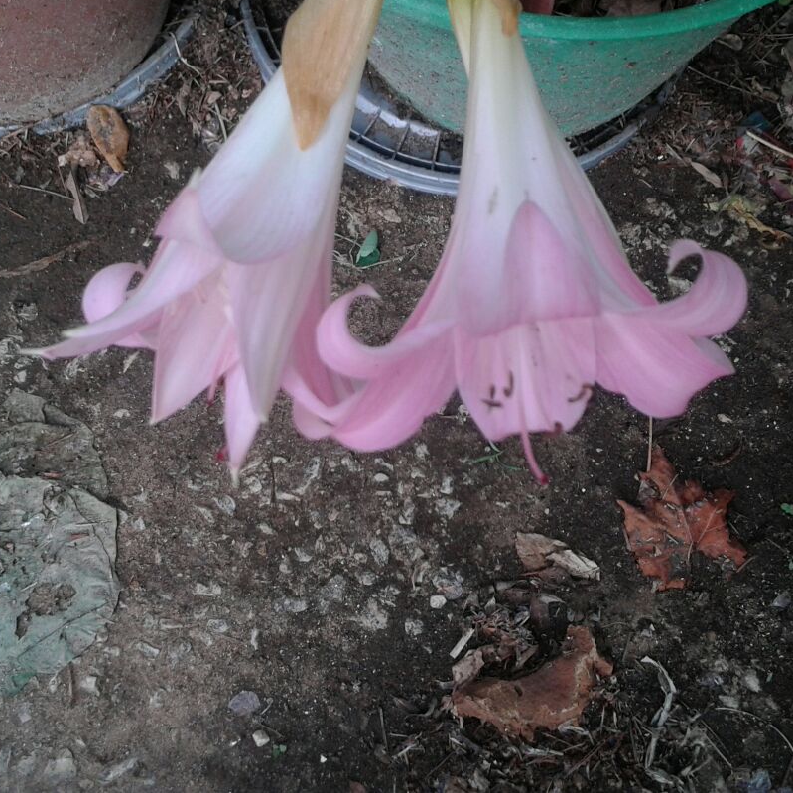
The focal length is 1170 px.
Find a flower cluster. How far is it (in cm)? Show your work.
Pixel: (486, 282)
Edges: (103, 272), (742, 277)
Size in pixels = √((742 - 103)² + (277 - 272)²) = 639 px
True size ≈ 12.9 cm
Depth = focal length × true size / size in pixels = 1170 × 12.9 / 639 = 23.6 cm
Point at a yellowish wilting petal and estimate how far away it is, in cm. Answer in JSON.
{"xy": [347, 12], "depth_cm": 23.6}
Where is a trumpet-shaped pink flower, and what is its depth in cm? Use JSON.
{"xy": [259, 216], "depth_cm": 23.2}
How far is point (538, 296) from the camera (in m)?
0.212
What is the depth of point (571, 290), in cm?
21.2
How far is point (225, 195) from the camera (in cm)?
23.4
